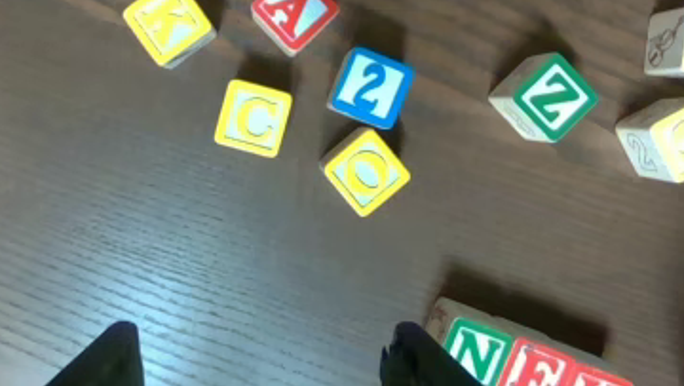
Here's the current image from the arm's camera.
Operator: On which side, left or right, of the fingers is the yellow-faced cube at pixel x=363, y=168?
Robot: Relative to the end effector, the yellow-faced cube at pixel x=363, y=168 falls on the right.
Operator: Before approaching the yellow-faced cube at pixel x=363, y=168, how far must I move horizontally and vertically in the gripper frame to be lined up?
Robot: The alignment correction needed for the yellow-faced cube at pixel x=363, y=168 in the end effector's frame is 1.9 in to the right and 2.5 in down.
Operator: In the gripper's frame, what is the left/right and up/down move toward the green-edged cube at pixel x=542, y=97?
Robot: To center the green-edged cube at pixel x=542, y=97 on the tool axis, the gripper moves 5.1 in to the right and 1.3 in down.
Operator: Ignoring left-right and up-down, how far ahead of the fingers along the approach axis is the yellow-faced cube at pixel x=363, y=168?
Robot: In the gripper's forward direction, the gap from the tips to the yellow-faced cube at pixel x=363, y=168 measures 6.9 in.
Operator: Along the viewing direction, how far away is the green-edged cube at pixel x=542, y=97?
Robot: The image puts the green-edged cube at pixel x=542, y=97 at a depth of 10.9 in.
